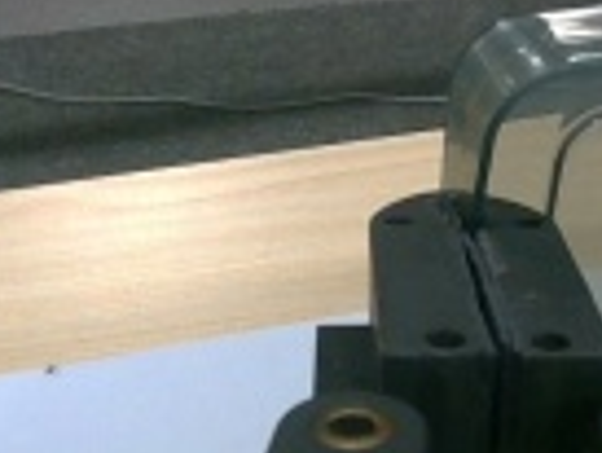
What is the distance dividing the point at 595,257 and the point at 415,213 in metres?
0.035

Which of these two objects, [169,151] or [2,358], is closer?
[2,358]

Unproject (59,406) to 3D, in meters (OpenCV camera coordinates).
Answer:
(-0.064, 0.048, 0.261)

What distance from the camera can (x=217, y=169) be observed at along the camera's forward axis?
36.0 centimetres

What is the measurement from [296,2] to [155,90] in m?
0.331

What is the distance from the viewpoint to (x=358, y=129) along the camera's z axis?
1396 millimetres

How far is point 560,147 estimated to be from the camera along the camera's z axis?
110 millimetres

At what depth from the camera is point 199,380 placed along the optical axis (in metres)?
0.268

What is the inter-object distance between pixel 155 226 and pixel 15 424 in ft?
0.327

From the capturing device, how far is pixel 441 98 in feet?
4.771

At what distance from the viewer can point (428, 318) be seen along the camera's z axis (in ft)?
0.277

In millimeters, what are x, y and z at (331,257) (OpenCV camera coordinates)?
(11, 10, 328)

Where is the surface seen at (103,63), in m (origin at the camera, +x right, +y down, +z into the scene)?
(-0.302, -0.252, 1.494)

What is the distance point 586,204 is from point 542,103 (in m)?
0.023

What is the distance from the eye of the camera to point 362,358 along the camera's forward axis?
89 millimetres

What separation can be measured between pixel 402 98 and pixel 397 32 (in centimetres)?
17.3

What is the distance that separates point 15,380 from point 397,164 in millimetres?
162

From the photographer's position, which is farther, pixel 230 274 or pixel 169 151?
pixel 169 151

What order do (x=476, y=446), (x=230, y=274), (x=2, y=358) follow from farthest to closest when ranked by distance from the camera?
(x=230, y=274), (x=2, y=358), (x=476, y=446)

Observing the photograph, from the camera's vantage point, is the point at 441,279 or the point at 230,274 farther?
the point at 230,274

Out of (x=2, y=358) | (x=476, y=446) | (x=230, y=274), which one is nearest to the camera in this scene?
(x=476, y=446)

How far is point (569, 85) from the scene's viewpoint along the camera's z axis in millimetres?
102

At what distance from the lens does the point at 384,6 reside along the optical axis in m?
1.628
